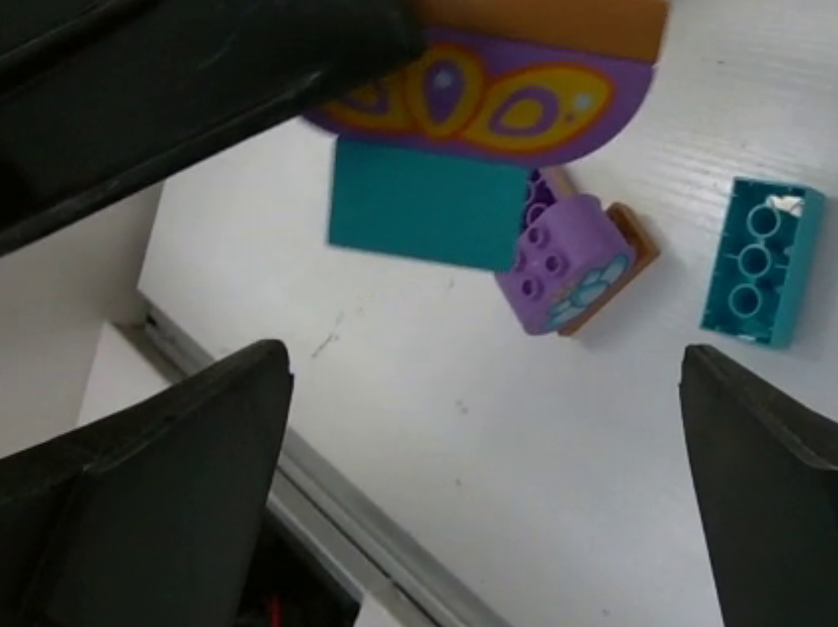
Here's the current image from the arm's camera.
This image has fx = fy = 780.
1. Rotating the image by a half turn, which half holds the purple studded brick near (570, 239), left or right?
left
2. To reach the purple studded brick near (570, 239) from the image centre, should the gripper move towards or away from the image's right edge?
towards
